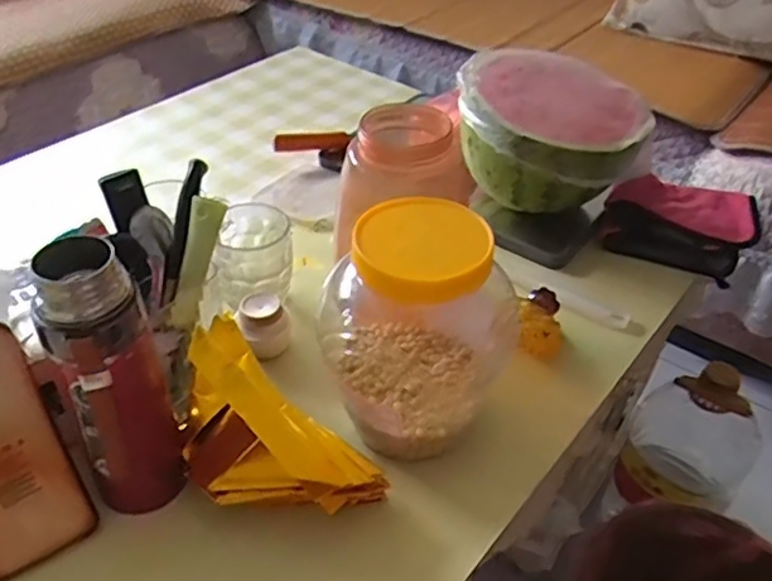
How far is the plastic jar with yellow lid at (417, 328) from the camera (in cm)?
53.7
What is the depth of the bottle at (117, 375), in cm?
46.2
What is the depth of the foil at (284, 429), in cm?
53.5
